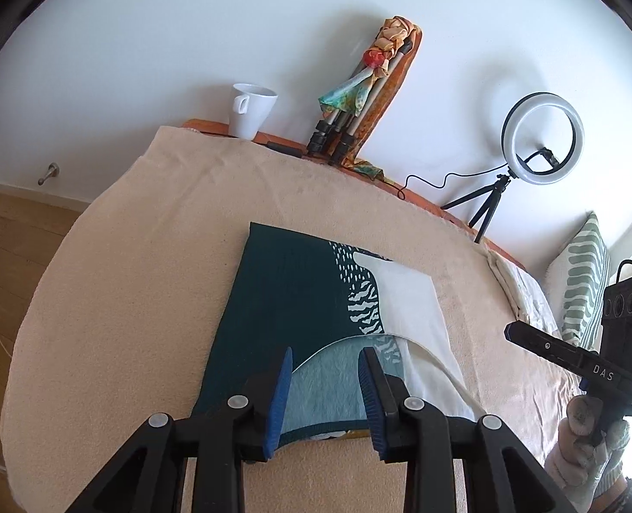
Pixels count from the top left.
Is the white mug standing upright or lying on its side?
The white mug is standing upright.

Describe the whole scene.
A black gripper with two blue-tipped fingers reaches over a surface covered in beige fabric, where a dark green, white and pale blue cloth lies. Along the white wall behind are a white mug, colourful patterned fabric beside some dark-ended poles, and a ring light on a tripod. At the right, a gloved hand holds another black device near a green and white patterned pillow.

Can you tell me which is farther away, the beige blanket at column 123, row 294 or the colourful scarf at column 345, row 95?
the colourful scarf

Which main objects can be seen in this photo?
Mug, ring light, patterned fabric, folded cloth, pillow, grippers, beige cover

Distance from camera to the white mug at column 251, row 110: does it exceed 1 meter?
no

